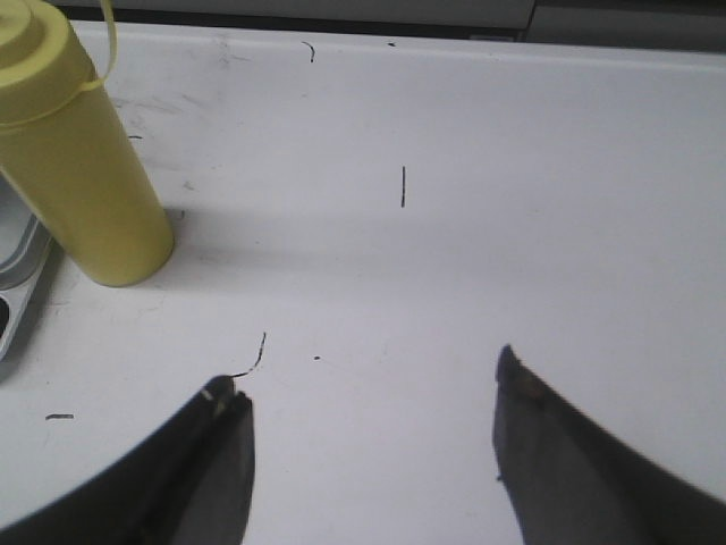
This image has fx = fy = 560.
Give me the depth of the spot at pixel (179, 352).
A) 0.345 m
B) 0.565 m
A) 0.345 m
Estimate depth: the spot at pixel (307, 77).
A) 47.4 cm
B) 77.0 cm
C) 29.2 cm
A) 47.4 cm
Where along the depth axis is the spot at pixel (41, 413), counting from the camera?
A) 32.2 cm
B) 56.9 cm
A) 32.2 cm
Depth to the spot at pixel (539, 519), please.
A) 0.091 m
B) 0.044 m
A) 0.091 m
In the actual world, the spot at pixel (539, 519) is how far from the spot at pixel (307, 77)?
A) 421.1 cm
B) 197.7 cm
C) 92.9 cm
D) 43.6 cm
D) 43.6 cm
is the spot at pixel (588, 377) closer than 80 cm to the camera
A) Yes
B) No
A) Yes
